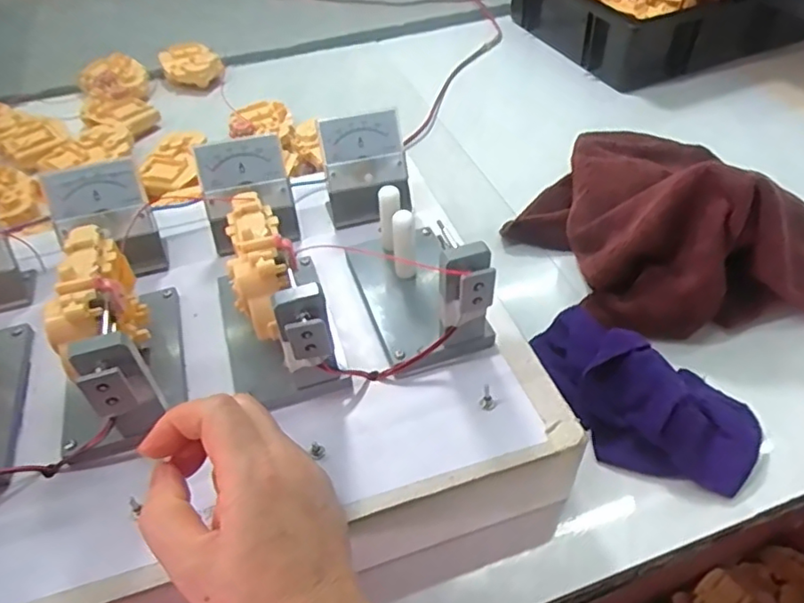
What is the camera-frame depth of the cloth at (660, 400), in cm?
40.6
